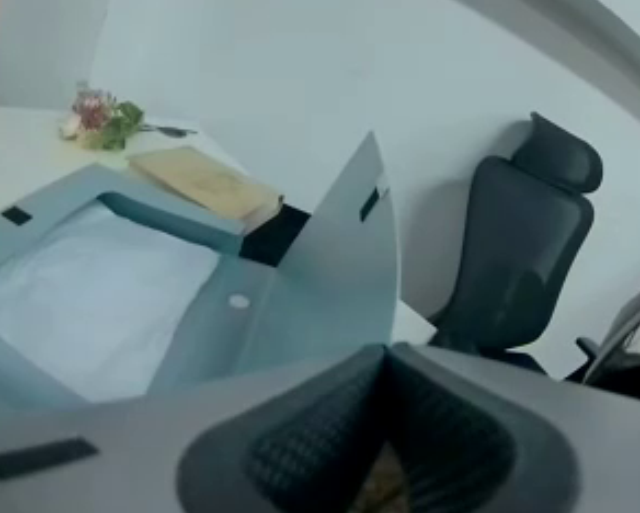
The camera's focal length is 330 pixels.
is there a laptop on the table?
No, there's no laptop in view.
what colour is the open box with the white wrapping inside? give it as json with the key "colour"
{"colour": "light blue-grey"}
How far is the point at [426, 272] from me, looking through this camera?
112.0 centimetres
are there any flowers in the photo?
Yes, there's a small bunch of flowers at the upper left.
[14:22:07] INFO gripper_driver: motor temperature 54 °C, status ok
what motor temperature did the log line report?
54 °C
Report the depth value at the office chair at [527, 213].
83.4 centimetres
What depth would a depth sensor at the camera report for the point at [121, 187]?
40.9 centimetres
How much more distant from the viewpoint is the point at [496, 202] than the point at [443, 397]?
71.9 centimetres
